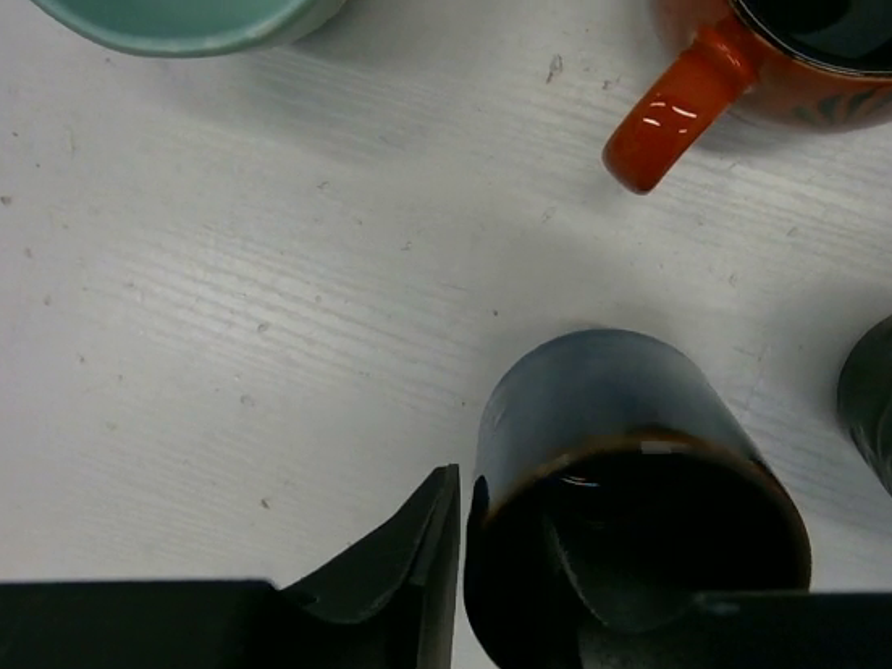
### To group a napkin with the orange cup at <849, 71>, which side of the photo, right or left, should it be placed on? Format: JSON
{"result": "right"}

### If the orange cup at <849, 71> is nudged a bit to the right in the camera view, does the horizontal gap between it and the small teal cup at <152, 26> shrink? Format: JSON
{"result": "no"}

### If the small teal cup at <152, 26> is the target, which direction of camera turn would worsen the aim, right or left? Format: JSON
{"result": "right"}

